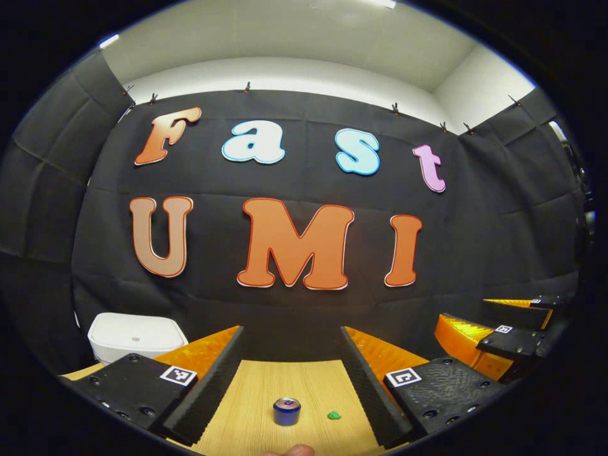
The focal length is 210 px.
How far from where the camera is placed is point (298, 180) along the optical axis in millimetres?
503

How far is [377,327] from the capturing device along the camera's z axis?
51.4 centimetres

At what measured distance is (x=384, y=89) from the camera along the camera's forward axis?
0.604 metres

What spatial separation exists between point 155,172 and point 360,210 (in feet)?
1.924

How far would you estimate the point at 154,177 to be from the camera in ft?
1.450

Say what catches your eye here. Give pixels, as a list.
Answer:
- blue pop can [286,411]
- white garbage bin [136,335]
- wooden desktop [253,405]
- small green crumpled paper [334,415]

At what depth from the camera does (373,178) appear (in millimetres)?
535

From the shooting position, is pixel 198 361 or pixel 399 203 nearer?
pixel 198 361

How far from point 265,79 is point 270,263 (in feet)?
2.316

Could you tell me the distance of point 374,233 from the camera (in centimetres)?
52.1

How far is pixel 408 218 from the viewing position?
0.542 meters

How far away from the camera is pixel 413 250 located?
538mm

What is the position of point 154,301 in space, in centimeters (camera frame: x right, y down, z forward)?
(-40.7, 23.0, 41.2)

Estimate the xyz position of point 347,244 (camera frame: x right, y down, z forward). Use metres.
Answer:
(0.111, 0.048, 0.506)

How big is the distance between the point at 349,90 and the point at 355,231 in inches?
23.13

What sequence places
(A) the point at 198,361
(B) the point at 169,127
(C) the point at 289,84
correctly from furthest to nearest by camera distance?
(C) the point at 289,84, (B) the point at 169,127, (A) the point at 198,361

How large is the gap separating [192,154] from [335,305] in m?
0.607
